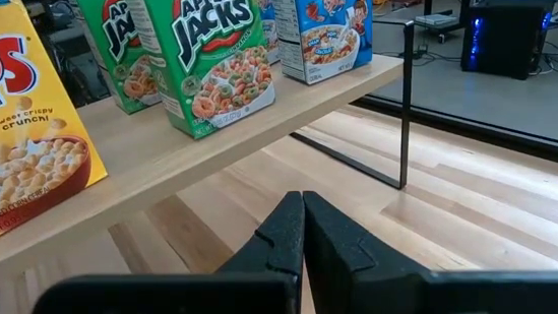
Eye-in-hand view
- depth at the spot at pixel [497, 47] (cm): 245.3
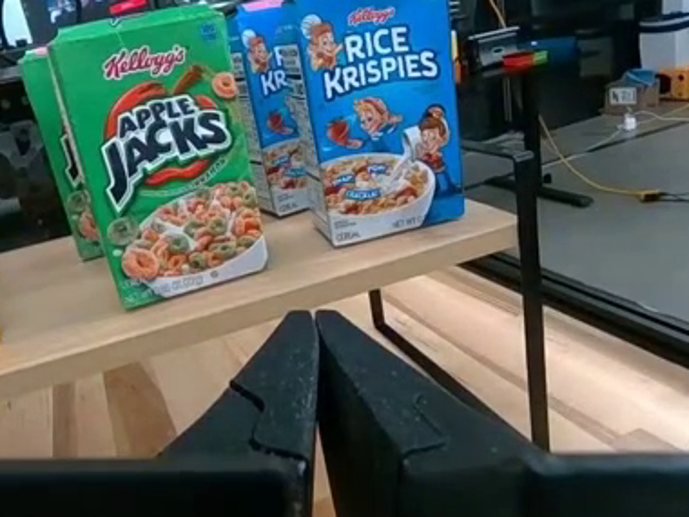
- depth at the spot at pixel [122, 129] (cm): 24.6
